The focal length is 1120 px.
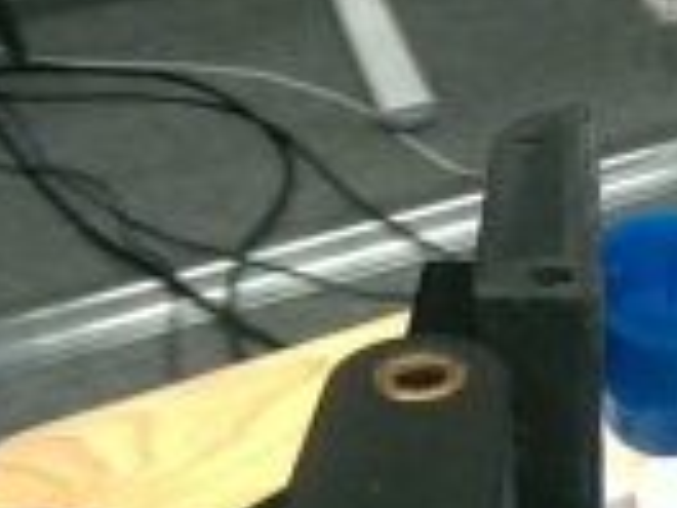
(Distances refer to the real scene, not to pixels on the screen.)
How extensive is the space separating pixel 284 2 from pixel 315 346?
4.425 ft

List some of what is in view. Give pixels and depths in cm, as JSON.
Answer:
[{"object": "blue cap", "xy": [669, 330], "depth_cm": 8.7}]

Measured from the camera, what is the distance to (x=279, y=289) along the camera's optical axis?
1.262 m

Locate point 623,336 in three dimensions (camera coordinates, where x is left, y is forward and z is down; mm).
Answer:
(-23, 88, 7)

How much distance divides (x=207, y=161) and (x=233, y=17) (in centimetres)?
32.2

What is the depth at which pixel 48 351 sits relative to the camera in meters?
1.251

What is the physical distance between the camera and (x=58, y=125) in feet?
5.055

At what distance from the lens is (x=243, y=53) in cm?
159.5

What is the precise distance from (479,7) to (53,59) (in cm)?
59.8

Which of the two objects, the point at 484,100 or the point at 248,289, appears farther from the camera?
the point at 484,100

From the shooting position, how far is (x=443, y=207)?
1.315 metres

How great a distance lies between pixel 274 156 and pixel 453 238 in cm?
28.1

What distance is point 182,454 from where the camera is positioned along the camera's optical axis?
0.368 meters

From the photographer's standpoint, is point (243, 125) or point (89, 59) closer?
point (243, 125)

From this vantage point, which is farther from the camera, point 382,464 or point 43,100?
point 43,100

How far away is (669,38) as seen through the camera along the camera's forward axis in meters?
1.481

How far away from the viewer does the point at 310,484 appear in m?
0.064

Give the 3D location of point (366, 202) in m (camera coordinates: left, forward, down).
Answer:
(-0.037, 1.343, -0.062)
